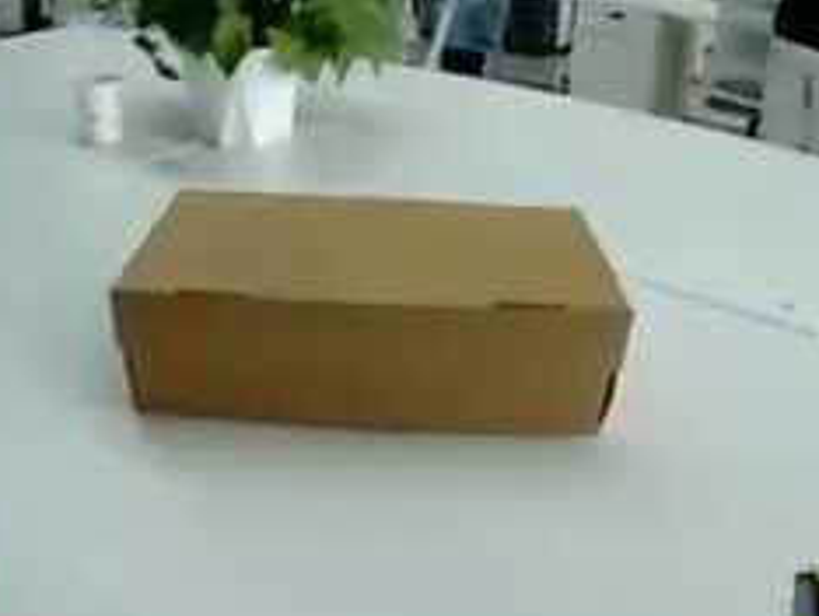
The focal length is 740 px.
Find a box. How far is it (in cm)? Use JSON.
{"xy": [264, 306], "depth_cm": 40.0}
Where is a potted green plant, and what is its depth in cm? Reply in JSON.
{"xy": [250, 5], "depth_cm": 81.1}
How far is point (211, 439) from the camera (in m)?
0.417
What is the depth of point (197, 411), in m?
0.433
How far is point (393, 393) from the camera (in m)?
0.421
